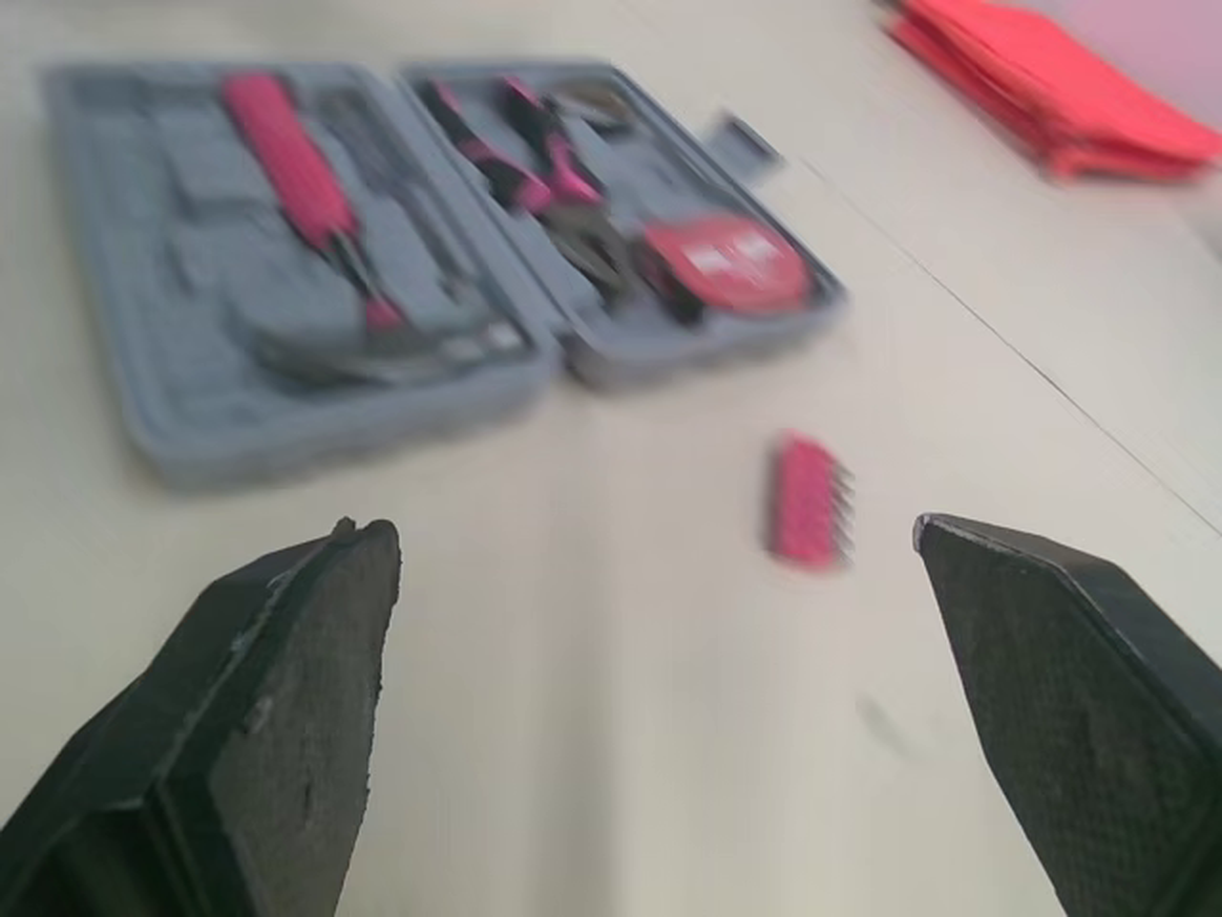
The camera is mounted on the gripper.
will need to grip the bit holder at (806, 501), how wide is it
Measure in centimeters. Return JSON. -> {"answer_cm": 2.6}
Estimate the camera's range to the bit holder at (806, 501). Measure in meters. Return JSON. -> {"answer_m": 0.229}
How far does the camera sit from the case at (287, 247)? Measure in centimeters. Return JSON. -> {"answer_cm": 25.2}
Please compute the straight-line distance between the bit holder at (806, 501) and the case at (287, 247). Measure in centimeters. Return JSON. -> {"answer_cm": 19.2}
